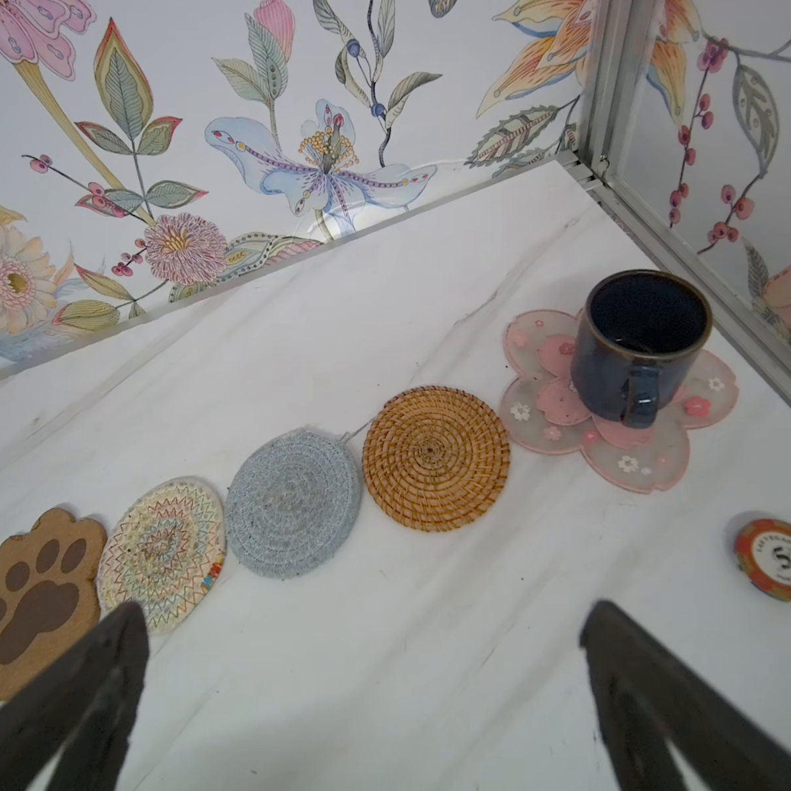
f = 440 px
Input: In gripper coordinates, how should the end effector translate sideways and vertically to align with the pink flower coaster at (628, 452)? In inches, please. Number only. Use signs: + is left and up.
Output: [-7.1, -3.5]
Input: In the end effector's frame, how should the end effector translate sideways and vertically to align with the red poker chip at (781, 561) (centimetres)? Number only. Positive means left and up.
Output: [-22.9, -10.4]
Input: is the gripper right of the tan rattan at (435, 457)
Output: No.
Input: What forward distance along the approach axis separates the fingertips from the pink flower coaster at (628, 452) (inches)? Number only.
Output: 7.0
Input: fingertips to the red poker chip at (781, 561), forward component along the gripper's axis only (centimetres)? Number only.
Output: 10.6
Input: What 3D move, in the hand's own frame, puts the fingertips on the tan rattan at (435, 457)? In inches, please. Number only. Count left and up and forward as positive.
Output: [-2.3, -4.3, 7.9]
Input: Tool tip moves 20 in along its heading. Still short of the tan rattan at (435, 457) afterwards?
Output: No.
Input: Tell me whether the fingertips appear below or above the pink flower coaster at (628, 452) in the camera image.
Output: Below.
